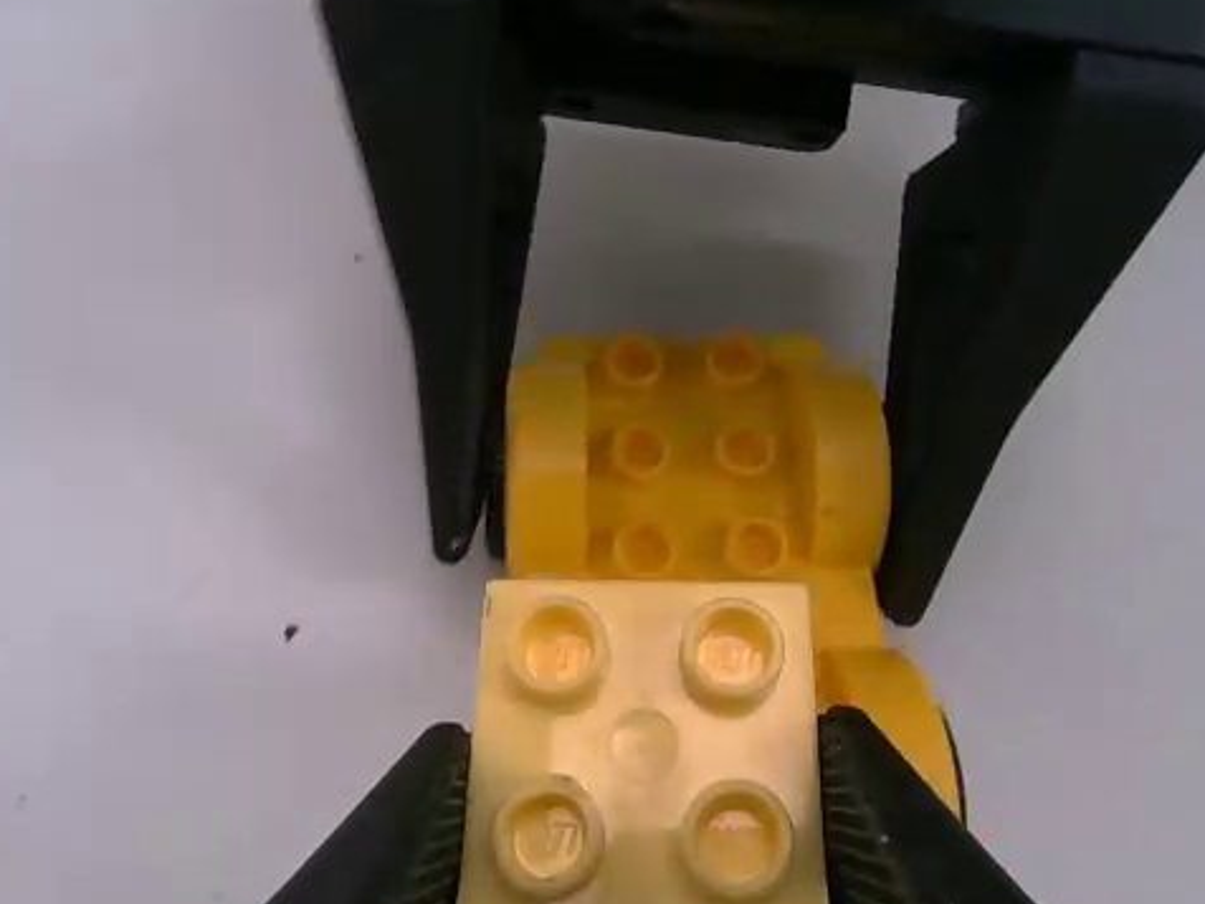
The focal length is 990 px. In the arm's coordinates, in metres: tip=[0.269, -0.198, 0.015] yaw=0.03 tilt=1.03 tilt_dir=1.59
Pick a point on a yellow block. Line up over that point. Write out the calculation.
Yellow block: at (644, 872)
Spot straight below the gripper: (644, 773)
Error right in the image ≈ 0.000 m
Error up in the image ≈ -0.010 m
Image right, in the arm's axes = (cos(yaw), sin(yaw)) = (cos(0.03), sin(0.03)) = (1.000, 0.030)
Image up, in the arm's axes = (-sin(yaw), cos(yaw)) = (-0.030, 1.000)
Move = error right × image right + error up × image up = 0.000 × (1.000, 0.030) + (-0.010) × (-0.030, 1.000) = (0.000, -0.010) m
Target = tip + move = (0.269, -0.198) + (0.000, -0.010) = (0.269, -0.208) m
Distance to move = √(0.000² + (-0.010)²) = 0.010 m
Lined up before the move (within 0.02 m)? 0.010 < 0.02, so yes
